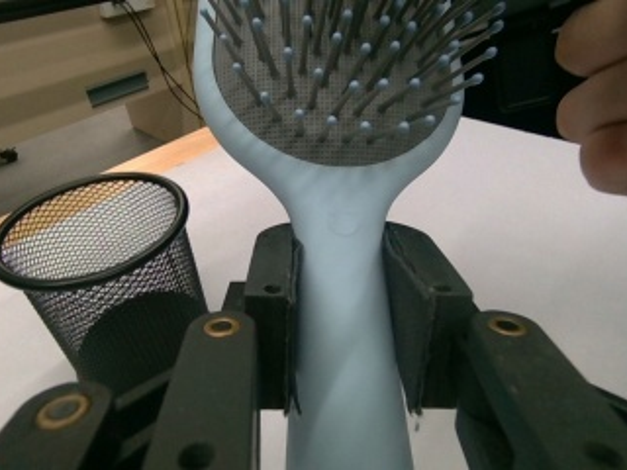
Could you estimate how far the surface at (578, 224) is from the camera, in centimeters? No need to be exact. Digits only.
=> 33
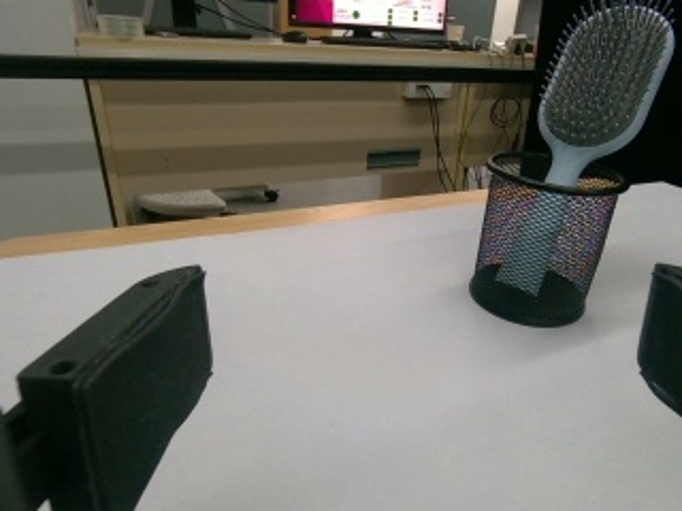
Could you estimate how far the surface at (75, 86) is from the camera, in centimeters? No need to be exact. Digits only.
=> 118
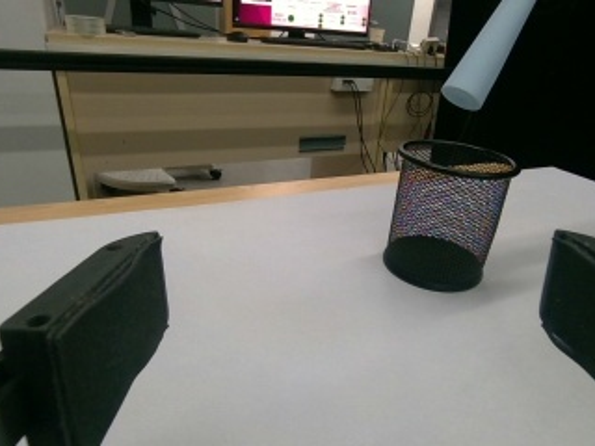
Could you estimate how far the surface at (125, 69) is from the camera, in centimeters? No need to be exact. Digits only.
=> 97
